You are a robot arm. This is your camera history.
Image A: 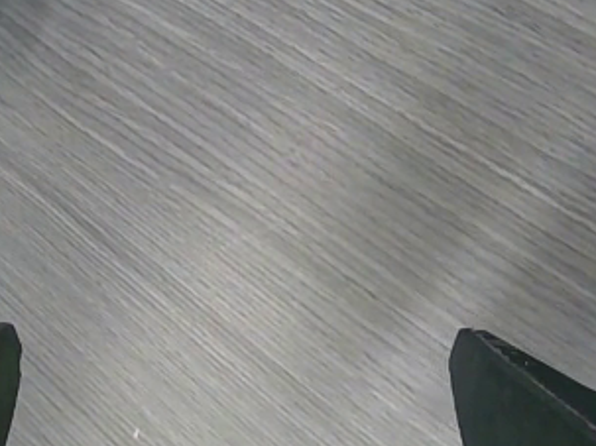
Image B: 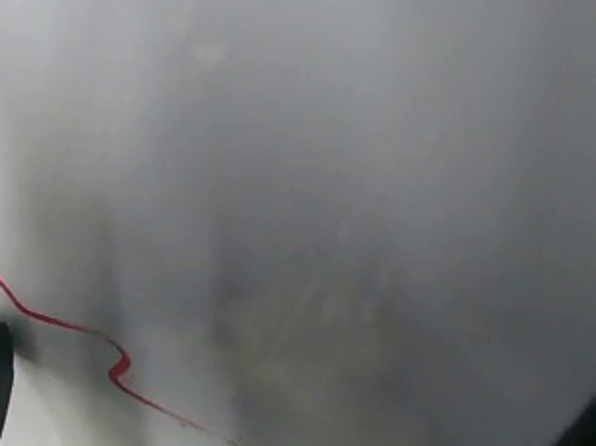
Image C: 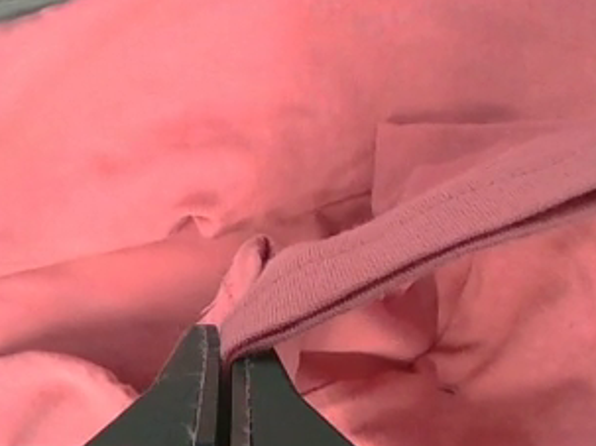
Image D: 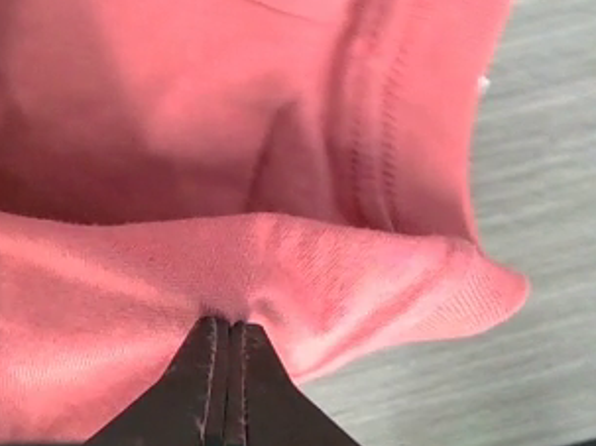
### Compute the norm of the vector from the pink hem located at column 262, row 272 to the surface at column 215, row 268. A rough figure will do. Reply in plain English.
I get 1 centimeter.

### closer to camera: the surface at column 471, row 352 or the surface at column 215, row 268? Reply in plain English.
Should be the surface at column 215, row 268.

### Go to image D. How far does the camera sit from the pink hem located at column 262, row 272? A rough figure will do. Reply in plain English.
About 16 centimeters.

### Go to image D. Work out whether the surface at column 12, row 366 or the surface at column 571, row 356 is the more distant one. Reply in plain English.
The surface at column 571, row 356.

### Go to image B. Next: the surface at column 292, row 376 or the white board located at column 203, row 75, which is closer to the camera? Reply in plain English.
The white board located at column 203, row 75 is closest.

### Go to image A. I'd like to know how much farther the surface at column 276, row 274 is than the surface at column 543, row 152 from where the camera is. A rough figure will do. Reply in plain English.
Around 4 centimeters deeper.

